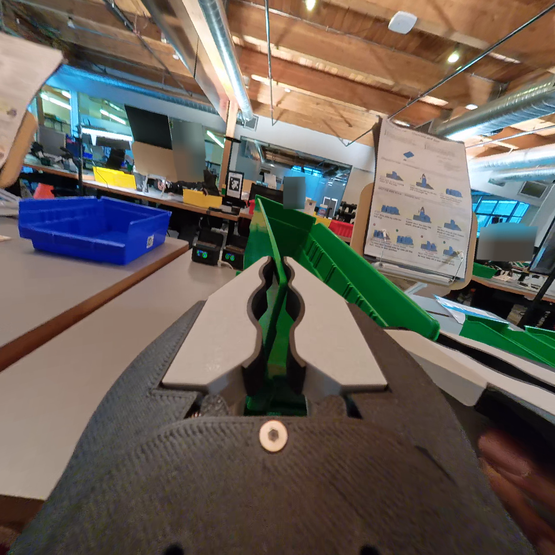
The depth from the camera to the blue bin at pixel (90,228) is 683 mm.
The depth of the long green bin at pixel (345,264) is 246 mm.
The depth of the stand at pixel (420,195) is 632 mm.
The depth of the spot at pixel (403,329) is 149 mm.
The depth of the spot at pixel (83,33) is 4900 mm.
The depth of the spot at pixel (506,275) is 2642 mm.
